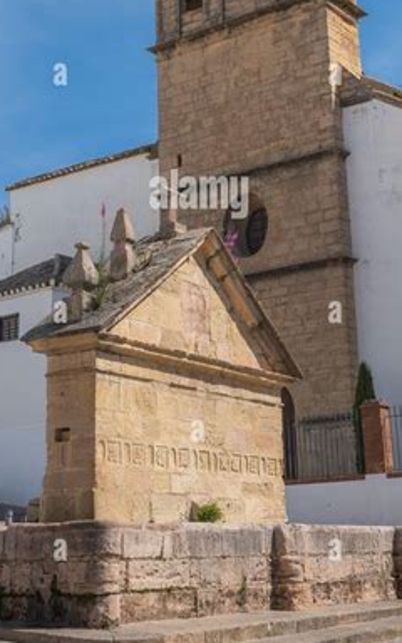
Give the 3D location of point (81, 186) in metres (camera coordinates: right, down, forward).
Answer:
(-3.09, -3.48, 26.39)

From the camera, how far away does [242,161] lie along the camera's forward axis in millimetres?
22429

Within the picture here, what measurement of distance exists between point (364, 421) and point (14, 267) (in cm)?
1307

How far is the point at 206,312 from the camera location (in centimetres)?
934

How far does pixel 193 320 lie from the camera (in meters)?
9.12

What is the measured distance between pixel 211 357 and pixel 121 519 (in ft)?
6.54

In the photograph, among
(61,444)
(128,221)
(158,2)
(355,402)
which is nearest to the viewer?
(61,444)

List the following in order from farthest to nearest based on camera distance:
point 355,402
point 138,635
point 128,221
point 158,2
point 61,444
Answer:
point 158,2 → point 355,402 → point 128,221 → point 61,444 → point 138,635

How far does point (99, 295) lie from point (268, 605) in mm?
2773

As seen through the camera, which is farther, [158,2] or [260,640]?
[158,2]

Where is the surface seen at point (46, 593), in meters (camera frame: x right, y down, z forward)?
(-1.01, 1.77, 6.90)

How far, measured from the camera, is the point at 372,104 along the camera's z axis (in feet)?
69.1

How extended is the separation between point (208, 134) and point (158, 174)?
1.87 metres

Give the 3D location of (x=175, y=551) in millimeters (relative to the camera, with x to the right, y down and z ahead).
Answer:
(-176, 1553, 7136)

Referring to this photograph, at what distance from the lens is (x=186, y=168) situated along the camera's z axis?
2349cm

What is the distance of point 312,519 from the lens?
17473 mm

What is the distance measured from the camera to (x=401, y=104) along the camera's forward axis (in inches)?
814

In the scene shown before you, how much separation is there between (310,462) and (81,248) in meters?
12.3

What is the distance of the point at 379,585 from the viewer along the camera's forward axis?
9.67 m

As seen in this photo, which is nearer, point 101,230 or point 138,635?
point 138,635

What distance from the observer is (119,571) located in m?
6.67

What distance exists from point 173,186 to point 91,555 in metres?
17.1
